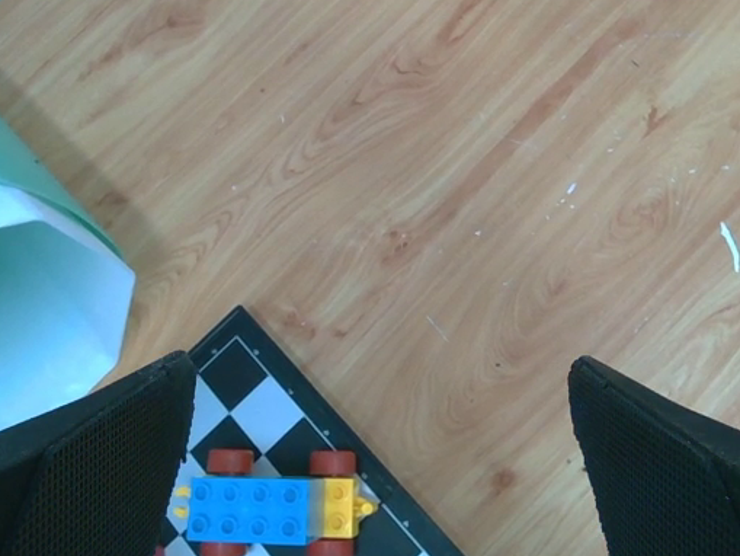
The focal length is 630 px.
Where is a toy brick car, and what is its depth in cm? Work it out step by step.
Pixel: (249, 510)
Endpoints: (189, 505), (375, 508)
Apparent size = √((375 − 189)² + (508 − 505)²) = 186 px
Real size ≈ 9.9 cm
Distance = focal length × real size ÷ apparent size = 630 × 9.9 ÷ 186 = 33.5 cm
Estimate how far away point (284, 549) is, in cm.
37.5
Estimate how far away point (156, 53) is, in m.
0.510
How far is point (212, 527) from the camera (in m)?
0.319
